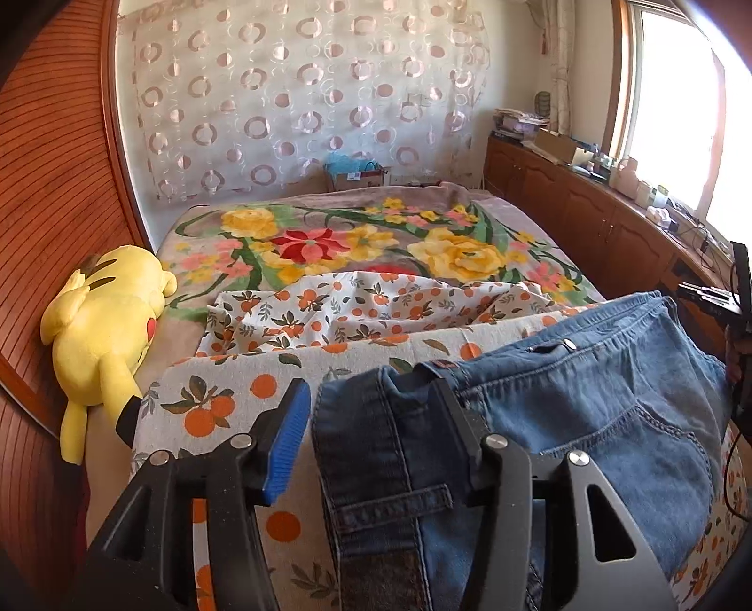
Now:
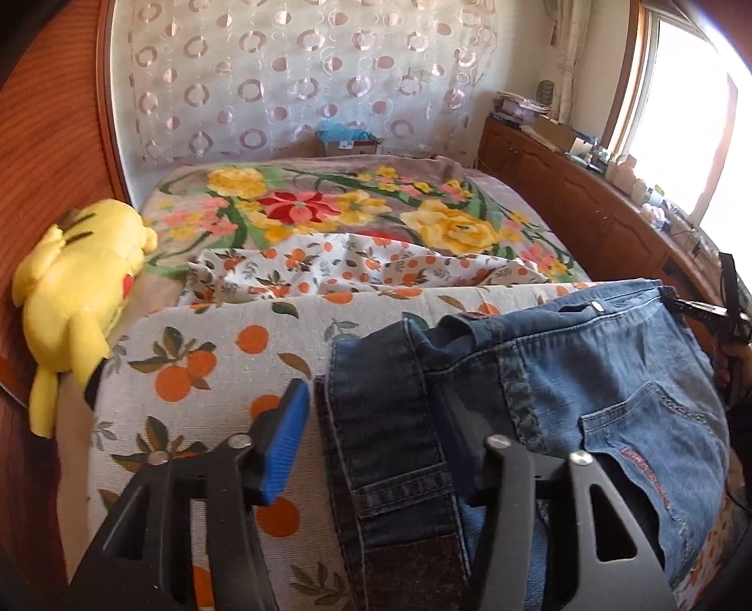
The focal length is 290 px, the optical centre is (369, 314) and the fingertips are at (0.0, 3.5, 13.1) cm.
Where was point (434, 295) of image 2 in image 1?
[420, 340]
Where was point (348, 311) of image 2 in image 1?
[343, 360]
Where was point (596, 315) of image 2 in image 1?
[567, 353]
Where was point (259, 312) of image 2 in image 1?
[268, 363]
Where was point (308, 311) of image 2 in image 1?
[309, 362]
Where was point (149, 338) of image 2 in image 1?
[177, 385]
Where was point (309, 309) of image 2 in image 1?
[310, 360]
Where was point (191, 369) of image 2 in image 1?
[214, 411]
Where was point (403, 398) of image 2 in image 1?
[375, 437]
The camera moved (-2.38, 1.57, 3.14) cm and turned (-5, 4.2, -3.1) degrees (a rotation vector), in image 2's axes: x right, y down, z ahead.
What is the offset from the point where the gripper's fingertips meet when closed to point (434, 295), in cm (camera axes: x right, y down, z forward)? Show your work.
Match in image 1: (420, 340)
Lens distortion: small
With the camera's turn undone = (420, 340) rotated by (5, -4.2, 3.1) degrees = (397, 317)
Disparity in x = 397 - 434 = -37 px
Pixels from centre = 397 - 369 = 28 px
Depth = (focal length * move right - pixels from centre * move ahead) / disparity = (290 * (-2.38) - 28 * 3.14) / (-37) = (-690.2 - 87.92) / (-37) = -778.12 / (-37) = 21.0 cm
Right of the camera = (x - centre x) * depth / focal length = (434 - 369) * 21.0 / 290 = 4.7 cm
Down from the camera = (y - centre y) * depth / focal length = (295 - 314) * 21.0 / 290 = -1.4 cm
From the fingertips = (right, down, depth) - fingertips = (4.7, -1.4, 21.0) - (0.0, 3.5, 13.1) = (4.7, -4.9, 7.9) cm
Between the fingers? no
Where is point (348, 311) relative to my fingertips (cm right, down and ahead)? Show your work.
Match in image 1: (343, 360)
Lens distortion: small
With the camera's turn undone = (343, 360) rotated by (5, -4.2, 3.1) degrees = (320, 333)
Disparity in x = 320 - 348 = -28 px
Pixels from centre = 320 - 369 = -49 px
Depth = (focal length * move right - pixels from centre * move ahead) / disparity = (290 * (-2.38) - (-49) * 3.14) / (-28) = (-690.2 - (-153.86)) / (-28) = -536.34 / (-28) = 19.2 cm
Right of the camera = (x - centre x) * depth / focal length = (348 - 369) * 19.2 / 290 = -1.4 cm
Down from the camera = (y - centre y) * depth / focal length = (311 - 314) * 19.2 / 290 = -0.2 cm
From the fingertips = (right, down, depth) - fingertips = (-1.4, -0.2, 19.2) - (0.0, 3.5, 13.1) = (-1.4, -3.7, 6.1) cm
Between the fingers? no
